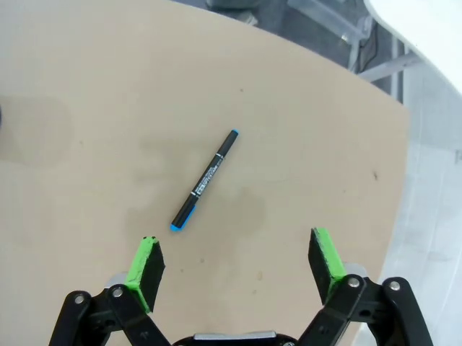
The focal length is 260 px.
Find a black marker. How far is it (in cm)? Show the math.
Pixel: (182, 218)
Edge pixels: (174, 230), (234, 130)
Size in pixels = sqrt((234 - 174)^2 + (230 - 130)^2) = 117 px
Actual size: about 13.1 cm
Distance from the camera = focal length * actual size / size in pixels = 260 * 13.1 / 117 = 29.1 cm
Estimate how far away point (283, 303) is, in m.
0.285
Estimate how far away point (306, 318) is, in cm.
28.6
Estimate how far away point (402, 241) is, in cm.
118.7
